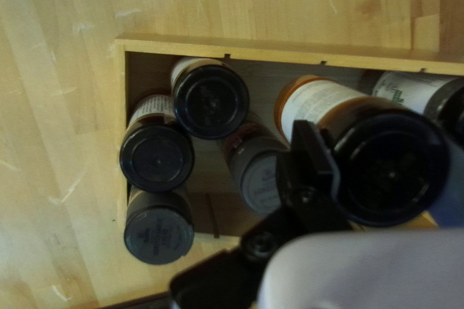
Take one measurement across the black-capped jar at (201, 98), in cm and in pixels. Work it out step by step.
True size ≈ 4.4 cm
Opposite edges: (173, 98), (248, 98)
Size in the image = 248 − 173 = 75 px
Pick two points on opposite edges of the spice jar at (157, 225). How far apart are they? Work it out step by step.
True size ≈ 4.0 cm
Opposite edges: (125, 225), (191, 226)
Size in the image = √((191 − 125)² + (226 − 225)²) = 66 px
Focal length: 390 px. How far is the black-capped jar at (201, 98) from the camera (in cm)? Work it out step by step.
Distance = focal length × true size / size in the image = 390 × 4.4 / 75 = 22.9 cm
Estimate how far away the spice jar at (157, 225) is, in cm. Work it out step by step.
Distance = focal length × true size / size in the image = 390 × 4.0 / 66 = 23.6 cm
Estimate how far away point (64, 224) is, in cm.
36.1
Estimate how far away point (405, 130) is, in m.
0.14
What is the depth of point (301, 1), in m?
0.33
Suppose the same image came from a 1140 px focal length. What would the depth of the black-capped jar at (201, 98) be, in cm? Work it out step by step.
Distance = focal length × true size / size in the image = 1140 × 4.4 / 75 = 66.9 cm
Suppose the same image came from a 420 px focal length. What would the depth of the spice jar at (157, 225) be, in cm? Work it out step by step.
Distance = focal length × true size / size in the image = 420 × 4.0 / 66 = 25.5 cm
